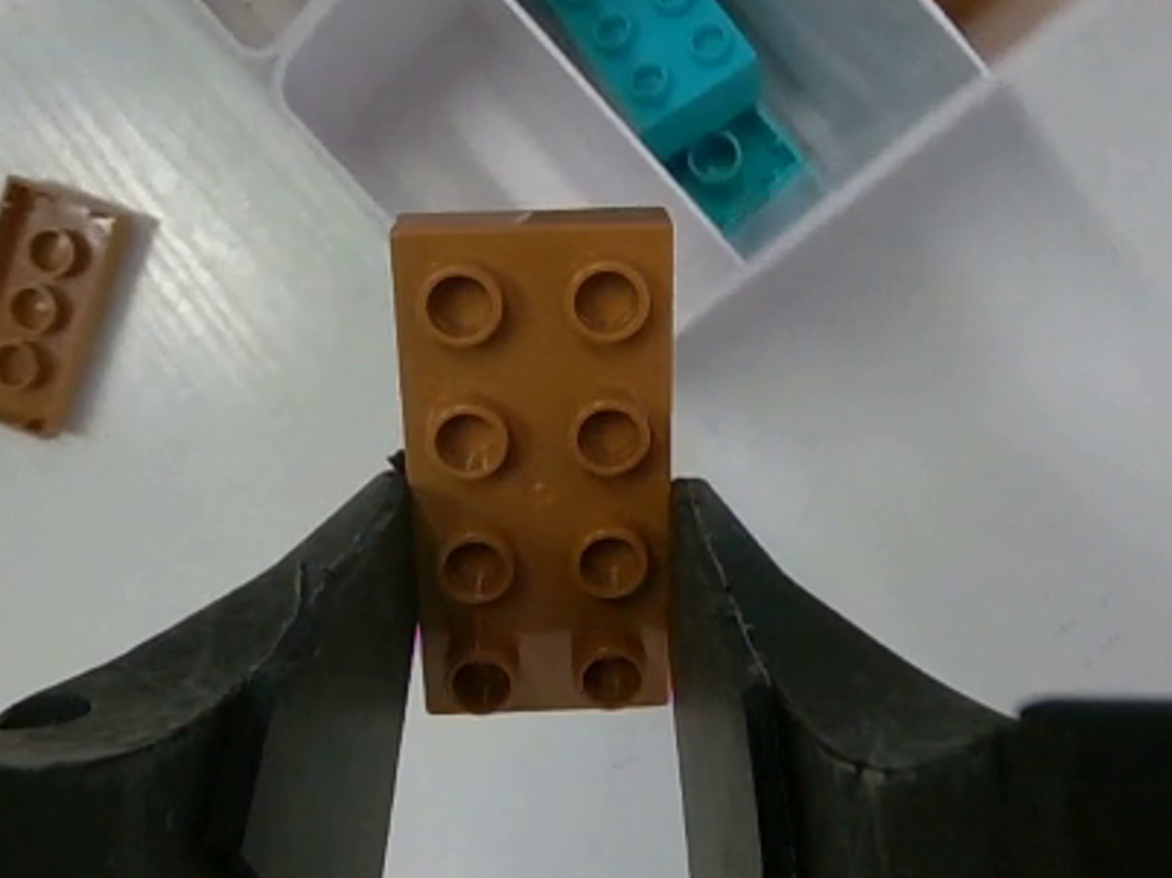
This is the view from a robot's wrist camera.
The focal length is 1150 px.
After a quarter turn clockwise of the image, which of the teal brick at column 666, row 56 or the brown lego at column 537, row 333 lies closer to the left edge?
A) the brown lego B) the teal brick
A) the brown lego
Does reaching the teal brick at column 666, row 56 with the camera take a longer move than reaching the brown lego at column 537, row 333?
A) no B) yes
B) yes
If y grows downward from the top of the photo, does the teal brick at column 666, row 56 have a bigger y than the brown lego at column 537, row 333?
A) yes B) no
B) no
